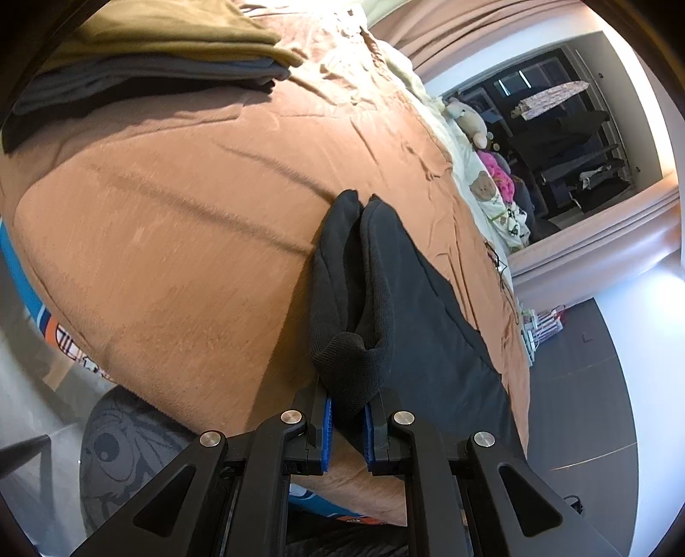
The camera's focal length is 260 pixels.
- Need the closer of pixel (382, 112) and pixel (386, 458) to the camera. Answer in a sentence.
- Of the two, pixel (382, 112) and pixel (386, 458), the one nearest the camera is pixel (386, 458).
- Need the closer of pixel (184, 194) and pixel (489, 103) to the camera. Answer in a sentence.
- Of the two, pixel (184, 194) and pixel (489, 103), the one nearest the camera is pixel (184, 194).
- Need the closer of pixel (508, 261) and pixel (174, 258) to the camera. Answer in a sentence.
- Of the two, pixel (508, 261) and pixel (174, 258), the one nearest the camera is pixel (174, 258).
- How far away from the viewer does pixel (538, 175) sit? Roughly is fine. Answer in a sentence.
- From the viewpoint of this photo, pixel (538, 175) is 56 inches away.
